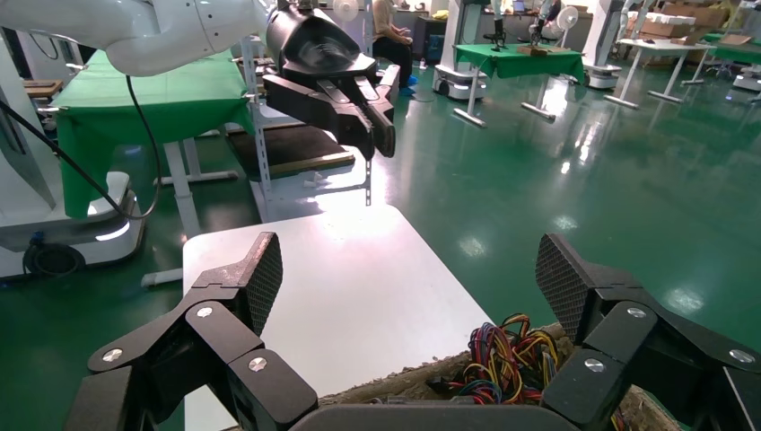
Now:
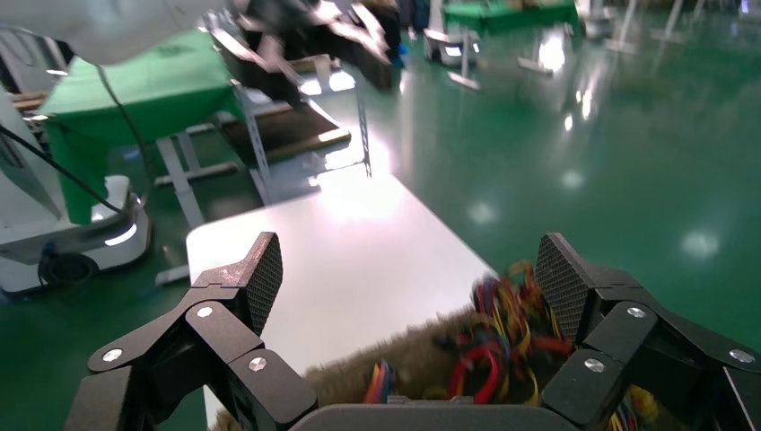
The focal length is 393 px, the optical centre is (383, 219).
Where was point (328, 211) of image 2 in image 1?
[325, 232]
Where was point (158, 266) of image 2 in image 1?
[146, 267]
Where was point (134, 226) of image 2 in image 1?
[127, 224]
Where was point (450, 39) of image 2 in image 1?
[459, 74]
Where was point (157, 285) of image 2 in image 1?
[143, 286]
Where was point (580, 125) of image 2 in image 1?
[576, 170]
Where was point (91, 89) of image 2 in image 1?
[106, 86]
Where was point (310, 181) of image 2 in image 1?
[309, 200]
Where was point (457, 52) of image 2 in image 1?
[464, 87]
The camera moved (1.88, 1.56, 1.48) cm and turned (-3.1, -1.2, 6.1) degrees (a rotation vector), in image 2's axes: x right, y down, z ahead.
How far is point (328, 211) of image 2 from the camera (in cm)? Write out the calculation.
In image 1: (325, 232)
Lens distortion: small
With the camera's turn undone = (325, 232) rotated by (3.1, 1.2, -6.1) degrees = (334, 216)
Shift in x = 334 - 328 = 6 px, too small to triangulate
Estimated depth: about 104.5 cm
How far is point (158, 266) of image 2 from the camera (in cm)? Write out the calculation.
In image 1: (146, 267)
Lens distortion: small
With the camera's turn undone = (146, 267) rotated by (3.1, 1.2, -6.1) degrees = (164, 269)
Shift in x = 164 - 158 = 6 px, too small to triangulate
Estimated depth: about 184.8 cm
